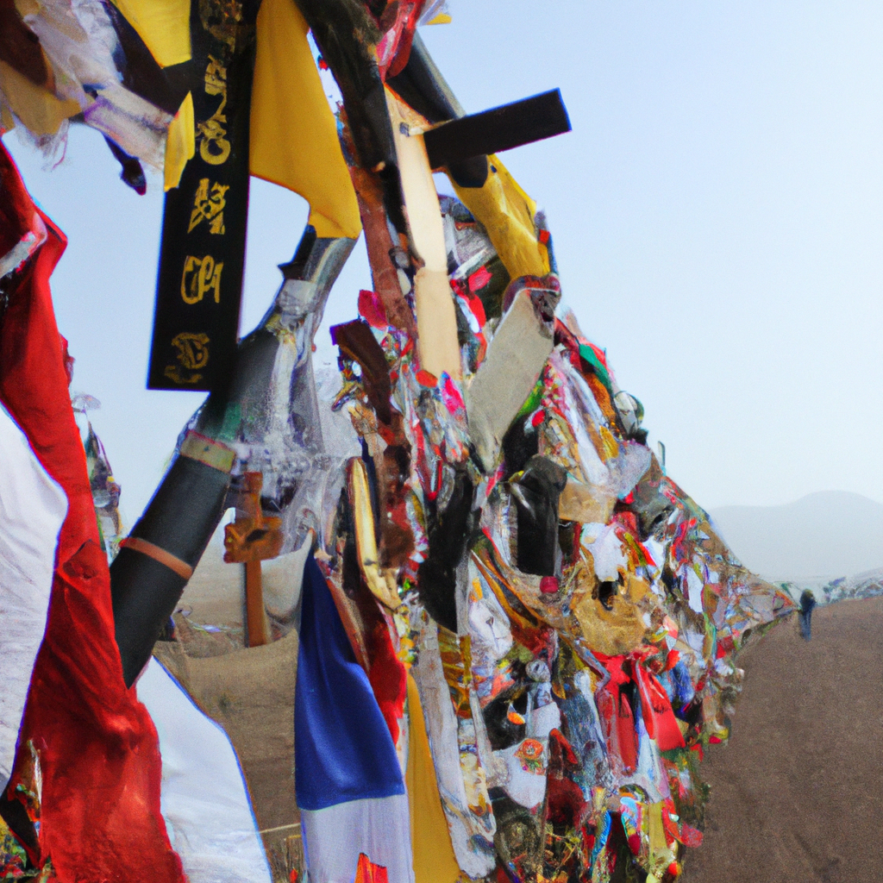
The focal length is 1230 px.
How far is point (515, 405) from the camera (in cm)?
265.5
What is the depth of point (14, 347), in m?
1.705
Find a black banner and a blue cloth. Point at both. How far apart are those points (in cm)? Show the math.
Black banner: pixel (206, 224), depth: about 198.6 cm
Blue cloth: pixel (336, 712), depth: about 206.4 cm
Offset across the image: about 82.8 cm
Depth offset = 206.4 - 198.6 = 7.8 cm
Distance = sqrt(offset across the image^2 + depth offset^2) = sqrt(82.8^2 + 7.8^2) = 83.2 cm
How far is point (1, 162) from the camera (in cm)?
171.1
